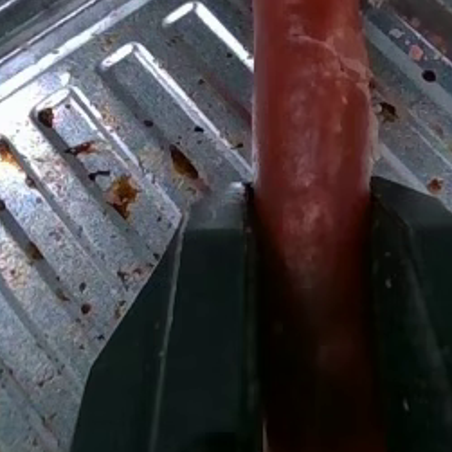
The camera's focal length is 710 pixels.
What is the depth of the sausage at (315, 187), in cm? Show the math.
Real size ≈ 1.4 cm
Edge pixels: (254, 189), (369, 186)
Size in the image = √((369 − 254)² + (189 − 186)²) = 115 px
Distance = focal length × real size ÷ size in the image = 710 × 1.4 ÷ 115 = 8.6 cm
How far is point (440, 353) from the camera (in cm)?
6.1
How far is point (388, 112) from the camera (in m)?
0.11
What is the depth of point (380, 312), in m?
0.08
